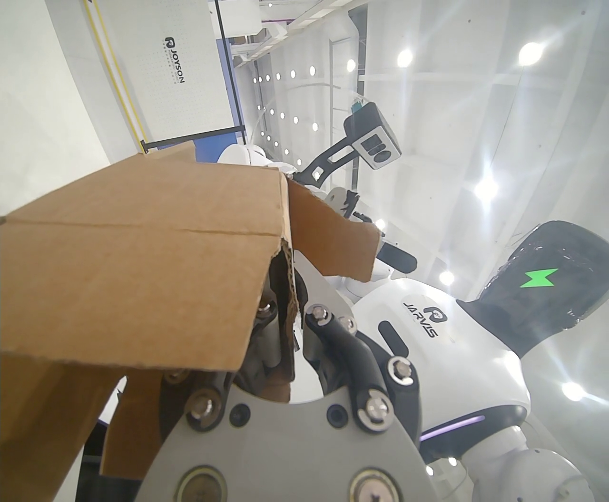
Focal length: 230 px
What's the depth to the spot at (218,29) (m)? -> 2.167 meters.
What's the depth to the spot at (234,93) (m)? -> 2.469 meters.
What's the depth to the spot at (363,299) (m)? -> 0.461 meters.
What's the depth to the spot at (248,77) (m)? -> 5.951 meters.
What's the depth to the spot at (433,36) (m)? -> 3.225 meters.
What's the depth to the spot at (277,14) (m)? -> 4.028 meters.
